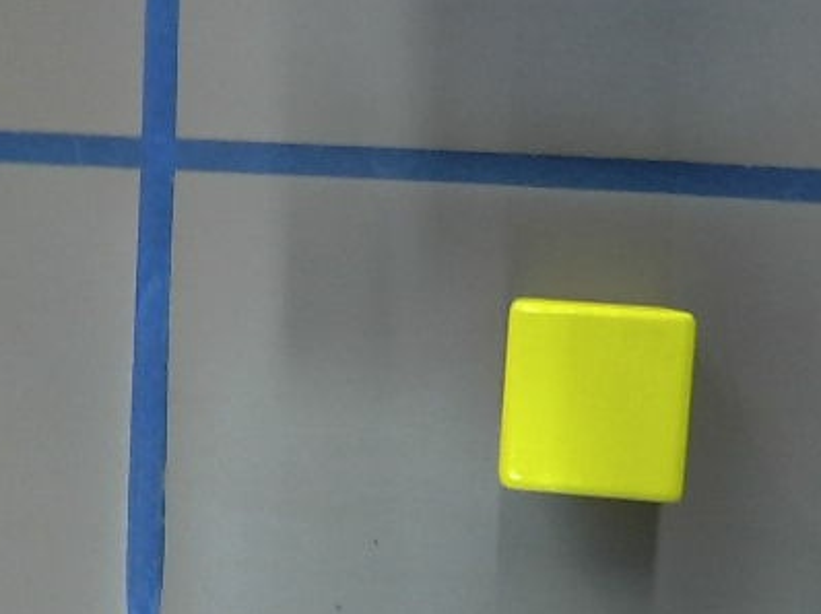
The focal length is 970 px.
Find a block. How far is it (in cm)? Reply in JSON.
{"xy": [597, 373], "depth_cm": 25.4}
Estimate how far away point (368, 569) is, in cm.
31.5
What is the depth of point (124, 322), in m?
0.309
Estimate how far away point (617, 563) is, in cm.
31.1
